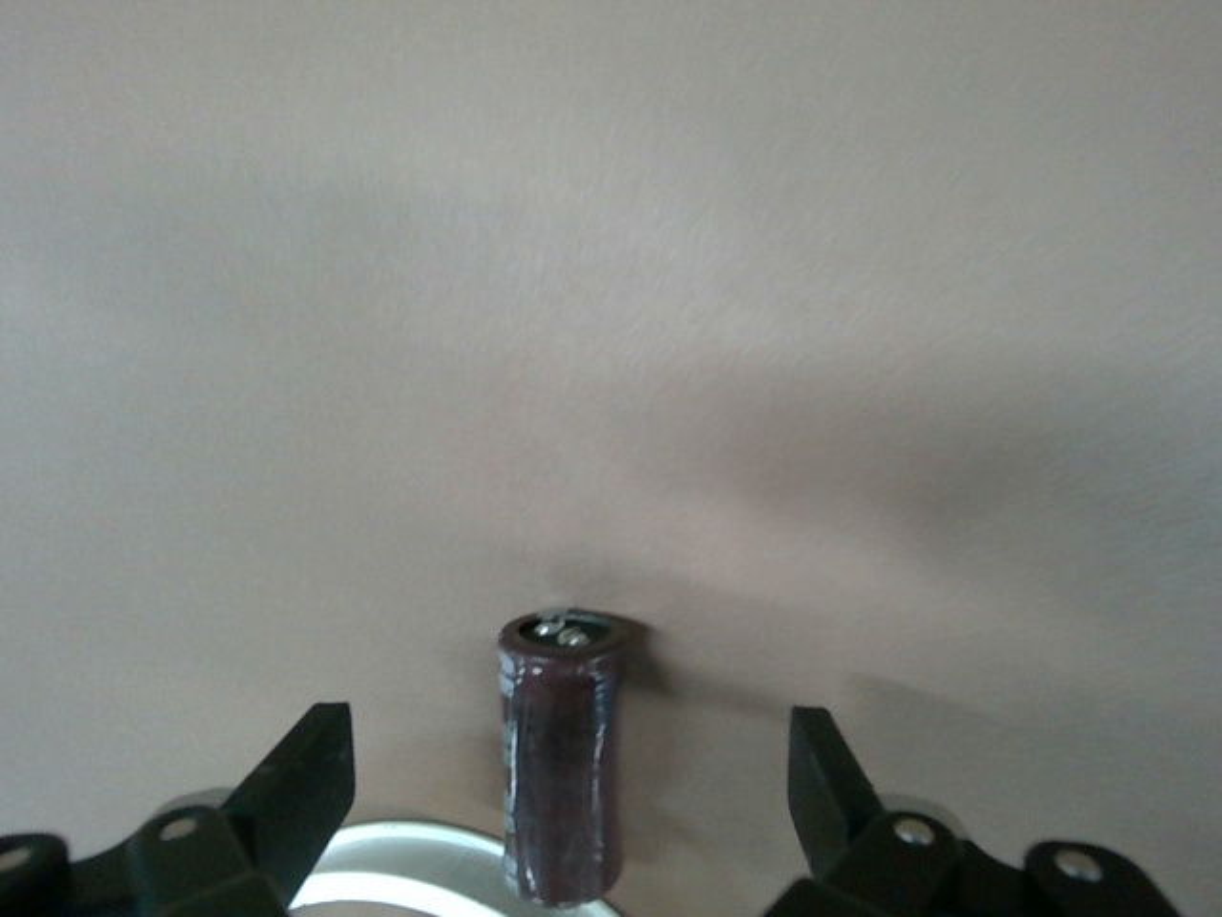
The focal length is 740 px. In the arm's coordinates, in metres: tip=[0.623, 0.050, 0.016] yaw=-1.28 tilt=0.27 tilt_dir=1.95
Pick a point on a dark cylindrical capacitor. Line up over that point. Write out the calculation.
Dark cylindrical capacitor: at (562, 658)
Spot straight below the gripper: (570, 746)
Gap right in the image: about -0.001 m
Gap up in the image: about 0.022 m
Image right, in the arm's axes = (cos(yaw), sin(yaw)) = (cos(-1.28), sin(-1.28)) = (0.287, -0.958)
Image up, in the arm's axes = (-sin(yaw), cos(yaw)) = (0.958, 0.287)
Move = gap right * image right + gap up * image up = -0.001 * (0.287, -0.958) + 0.022 * (0.958, 0.287) = (0.021, 0.007) m
Target = tip + move = (0.623, 0.050) + (0.021, 0.007) = (0.644, 0.057) m
Distance to move = sqrt(0.021^2 + 0.007^2) = 0.022 m
Already lined up (within 0.02 m)? 0.022 >= 0.02, so no
